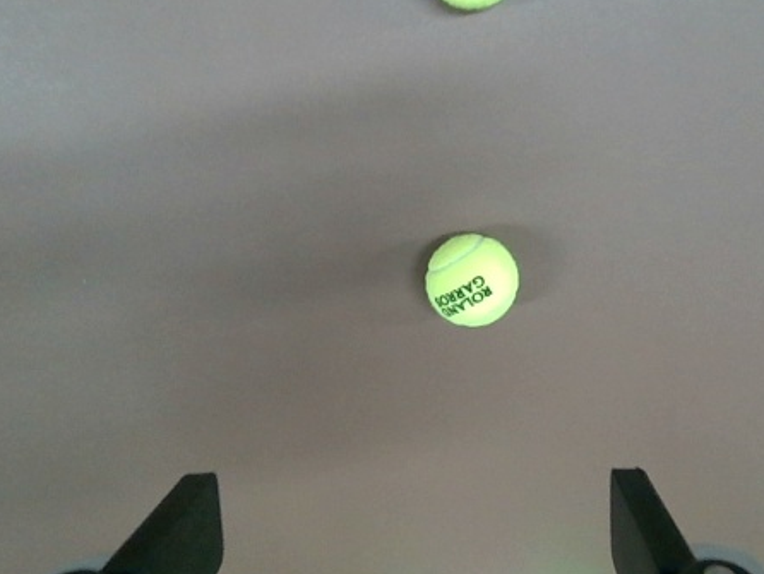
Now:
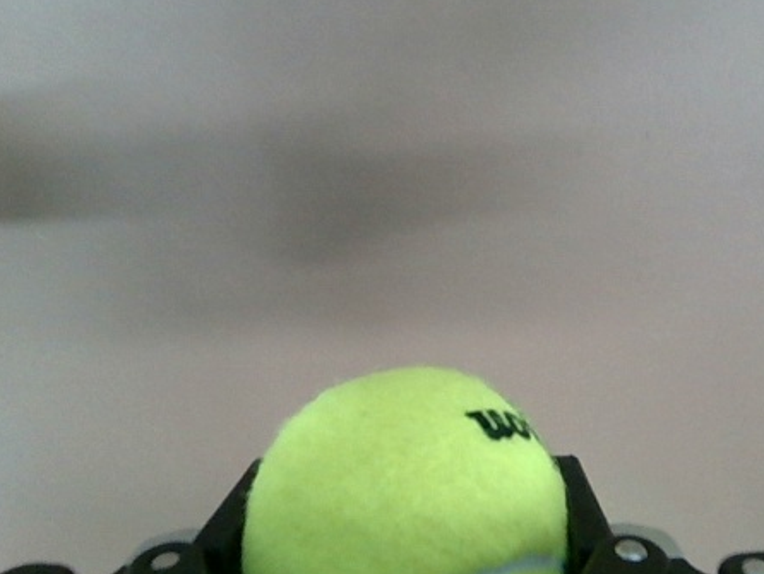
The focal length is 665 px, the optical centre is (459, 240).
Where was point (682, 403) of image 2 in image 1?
[573, 362]
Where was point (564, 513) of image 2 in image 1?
on the gripper
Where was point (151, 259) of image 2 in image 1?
[173, 288]
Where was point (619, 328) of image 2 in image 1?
[519, 305]
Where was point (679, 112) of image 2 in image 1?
[533, 145]
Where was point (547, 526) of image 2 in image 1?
moved
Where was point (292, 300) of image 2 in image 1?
[281, 310]
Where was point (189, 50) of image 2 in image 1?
[213, 128]
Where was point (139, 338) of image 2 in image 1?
[157, 359]
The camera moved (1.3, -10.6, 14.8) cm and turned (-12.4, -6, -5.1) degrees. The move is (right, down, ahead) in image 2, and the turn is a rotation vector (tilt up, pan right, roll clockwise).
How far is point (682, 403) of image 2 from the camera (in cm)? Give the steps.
In image 1: (573, 362)
Lens distortion: small
Without the rotation = (573, 362) rotated by (12.4, 6, 5.1) degrees = (639, 231)
Shift in y = 231 - 403 = -172 px
Pixels from centre = 231 - 240 = -9 px
Depth = (focal length × move down - pixels from centre × move ahead) / shift = (665 × (-10.6) - (-9) × 14.8) / (-172) = (-7049 - (-133.2)) / (-172) = -6915.8 / (-172) = 40.2 cm
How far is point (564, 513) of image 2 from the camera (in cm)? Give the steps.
In image 1: it moves with the camera, so can't triangulate
Depth ≈ 12.3 cm
